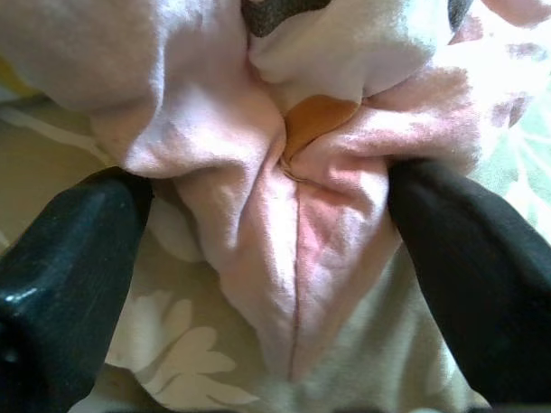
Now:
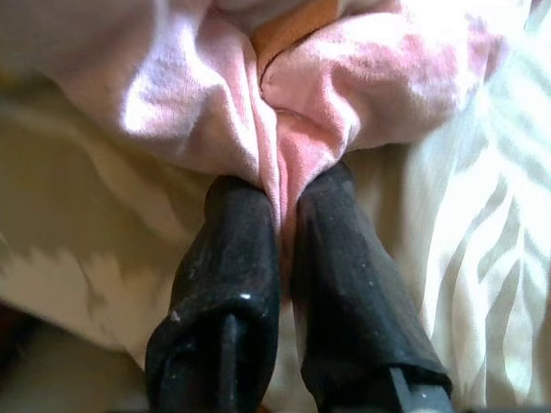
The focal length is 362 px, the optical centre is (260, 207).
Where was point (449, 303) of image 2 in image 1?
hidden
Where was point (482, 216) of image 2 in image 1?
hidden
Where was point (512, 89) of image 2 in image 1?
out of view
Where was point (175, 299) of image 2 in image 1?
on the gripper
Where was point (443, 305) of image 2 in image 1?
hidden
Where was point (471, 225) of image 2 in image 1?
hidden
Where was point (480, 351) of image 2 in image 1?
out of view
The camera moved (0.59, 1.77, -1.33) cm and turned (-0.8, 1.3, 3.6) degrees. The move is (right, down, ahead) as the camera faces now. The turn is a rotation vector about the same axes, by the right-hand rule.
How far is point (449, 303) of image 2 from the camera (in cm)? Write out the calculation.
In image 1: hidden, so can't triangulate
Depth ~ 13.3 cm
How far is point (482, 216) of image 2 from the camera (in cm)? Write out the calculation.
In image 1: hidden, so can't triangulate
Depth ~ 13.2 cm
